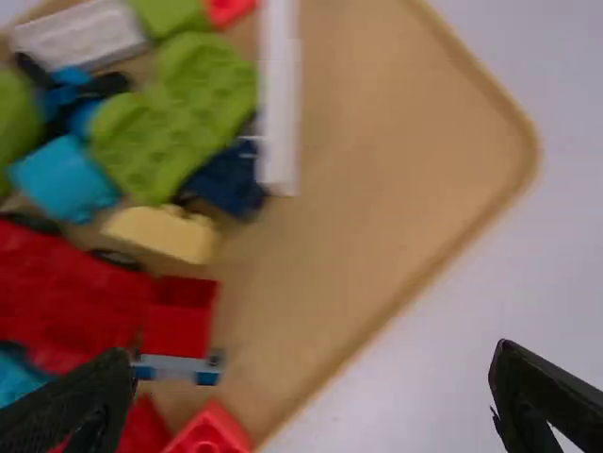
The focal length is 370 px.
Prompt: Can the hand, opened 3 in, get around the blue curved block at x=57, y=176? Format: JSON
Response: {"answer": true}

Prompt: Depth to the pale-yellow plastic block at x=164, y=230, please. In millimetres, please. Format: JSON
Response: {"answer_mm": 180}

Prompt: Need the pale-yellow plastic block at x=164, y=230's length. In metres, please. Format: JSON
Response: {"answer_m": 0.050}

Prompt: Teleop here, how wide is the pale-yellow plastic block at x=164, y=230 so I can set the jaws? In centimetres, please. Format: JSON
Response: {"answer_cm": 2.4}

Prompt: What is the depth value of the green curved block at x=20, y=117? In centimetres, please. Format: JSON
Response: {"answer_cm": 17.2}

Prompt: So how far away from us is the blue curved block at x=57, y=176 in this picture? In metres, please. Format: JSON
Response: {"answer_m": 0.181}

